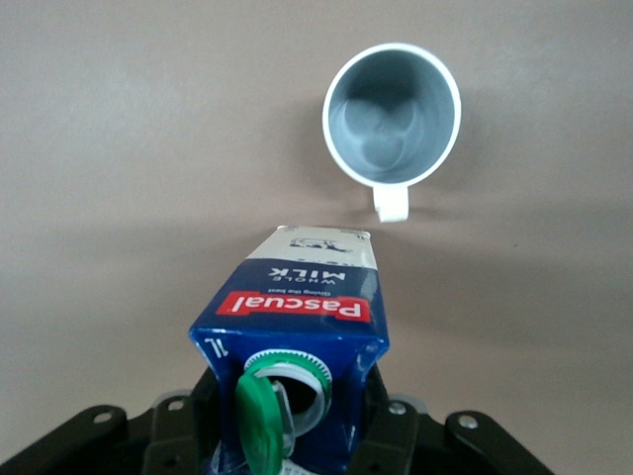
Find the milk and give the pixel. If it isn't there, say "absent".
column 297, row 307
Is an off-white cup in the frame? (Y/N)
Y
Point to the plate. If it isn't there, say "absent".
absent
